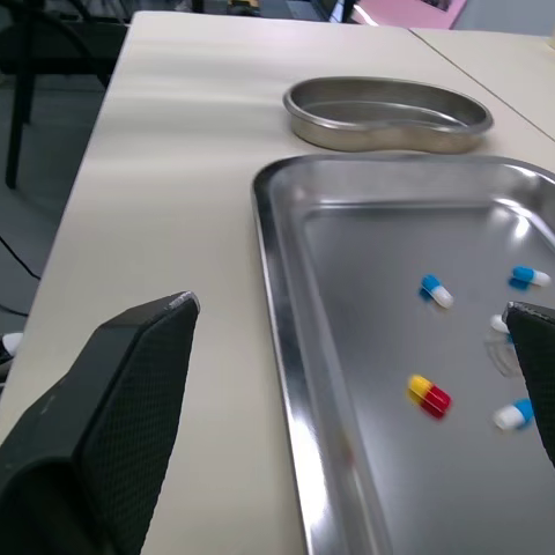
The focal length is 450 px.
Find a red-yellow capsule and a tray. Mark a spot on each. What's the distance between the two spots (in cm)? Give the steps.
Red-yellow capsule: at (426, 393), depth ≈ 18.4 cm
Tray: at (394, 480), depth ≈ 15.8 cm
Offset in the image plane ≈ 3.0 cm
Depth offset = 18.4 − 15.8 = 2.6 cm
Straight-line distance = √(offset in the image plane² + depth offset²) = √(3.0² + 2.6²) = 4.0 cm
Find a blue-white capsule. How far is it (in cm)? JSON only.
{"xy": [525, 274], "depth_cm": 24.8}
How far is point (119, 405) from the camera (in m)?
0.063
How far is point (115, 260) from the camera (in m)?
0.230
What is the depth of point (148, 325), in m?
0.075
